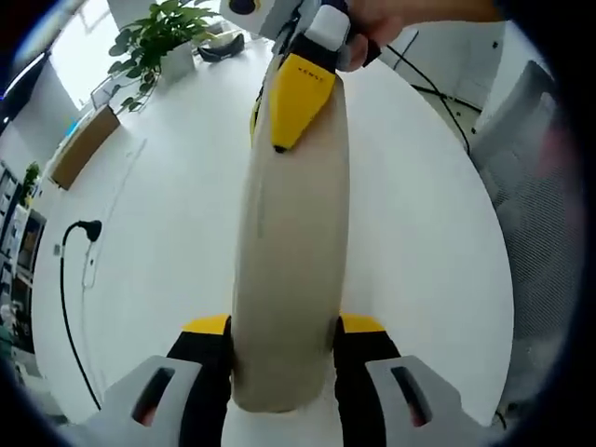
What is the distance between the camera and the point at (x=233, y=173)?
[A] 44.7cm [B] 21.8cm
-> B
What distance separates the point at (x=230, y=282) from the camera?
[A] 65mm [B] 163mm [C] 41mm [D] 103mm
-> B
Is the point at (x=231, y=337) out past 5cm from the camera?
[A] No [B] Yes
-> B
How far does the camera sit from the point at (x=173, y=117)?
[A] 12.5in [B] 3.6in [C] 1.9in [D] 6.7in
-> A
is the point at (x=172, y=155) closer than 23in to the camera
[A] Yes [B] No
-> A
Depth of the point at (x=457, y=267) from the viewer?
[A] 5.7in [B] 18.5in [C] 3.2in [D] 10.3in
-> A
